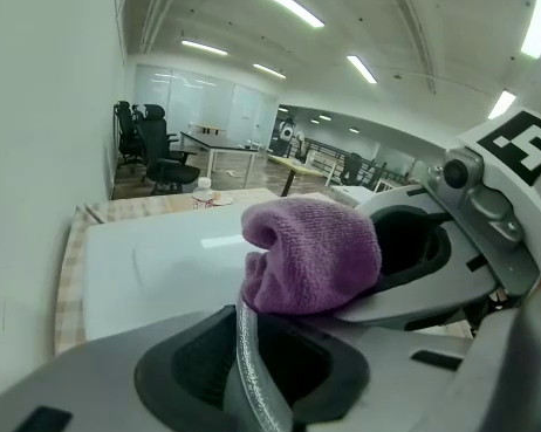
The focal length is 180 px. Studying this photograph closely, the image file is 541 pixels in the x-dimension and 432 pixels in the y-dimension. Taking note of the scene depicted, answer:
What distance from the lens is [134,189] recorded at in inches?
76.49

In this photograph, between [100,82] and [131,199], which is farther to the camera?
[100,82]

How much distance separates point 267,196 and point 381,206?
3.052 feet

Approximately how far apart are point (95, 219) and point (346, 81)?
236.02 inches

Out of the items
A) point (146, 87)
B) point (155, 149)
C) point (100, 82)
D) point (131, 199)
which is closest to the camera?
point (131, 199)

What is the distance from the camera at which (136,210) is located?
548mm

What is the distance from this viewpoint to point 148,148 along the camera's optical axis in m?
1.47

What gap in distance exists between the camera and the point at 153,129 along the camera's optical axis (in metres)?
1.52

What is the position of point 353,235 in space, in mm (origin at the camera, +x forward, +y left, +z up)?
(74, -36, -8)

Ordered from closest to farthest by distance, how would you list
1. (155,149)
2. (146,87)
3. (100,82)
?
(100,82) < (155,149) < (146,87)

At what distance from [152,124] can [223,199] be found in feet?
4.92

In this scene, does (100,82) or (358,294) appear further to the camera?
(100,82)

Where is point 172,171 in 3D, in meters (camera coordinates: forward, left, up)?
(1.682, 1.027, 0.485)

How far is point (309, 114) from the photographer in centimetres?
512.2

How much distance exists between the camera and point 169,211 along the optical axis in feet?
2.02

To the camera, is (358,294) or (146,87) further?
(146,87)

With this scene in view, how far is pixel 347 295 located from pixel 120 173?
10.694 feet

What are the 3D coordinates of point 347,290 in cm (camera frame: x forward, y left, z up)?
(7.7, -3.6, -3.4)

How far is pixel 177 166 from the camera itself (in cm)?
182.2

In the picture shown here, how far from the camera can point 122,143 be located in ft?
7.03

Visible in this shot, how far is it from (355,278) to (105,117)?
2.52 meters

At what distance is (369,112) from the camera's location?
431.1 centimetres

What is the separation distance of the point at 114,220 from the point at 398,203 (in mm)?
702
